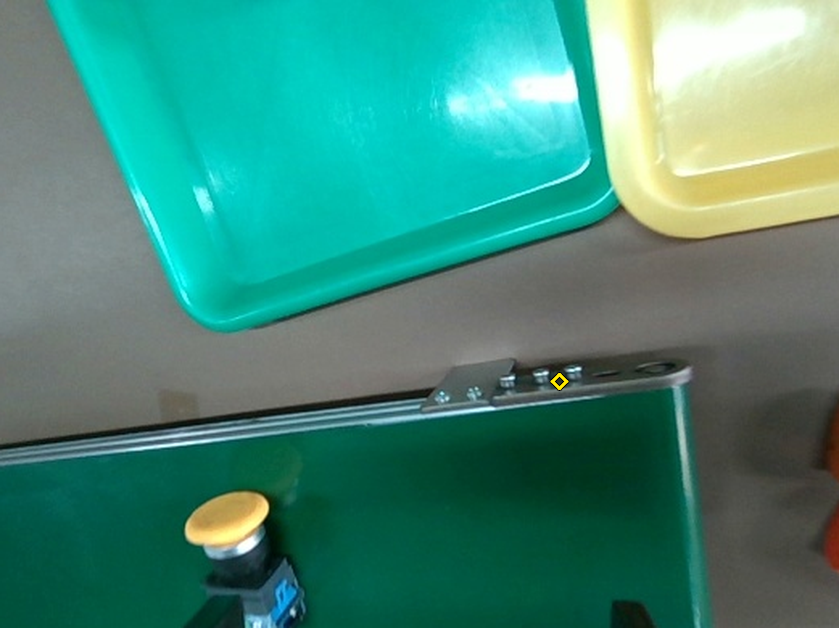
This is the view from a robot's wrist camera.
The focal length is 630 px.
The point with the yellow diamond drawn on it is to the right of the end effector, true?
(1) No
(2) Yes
(2)
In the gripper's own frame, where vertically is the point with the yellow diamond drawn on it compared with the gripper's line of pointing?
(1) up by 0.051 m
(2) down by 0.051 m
(1)
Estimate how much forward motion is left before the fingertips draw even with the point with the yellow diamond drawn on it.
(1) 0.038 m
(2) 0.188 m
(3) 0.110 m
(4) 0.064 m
(3)
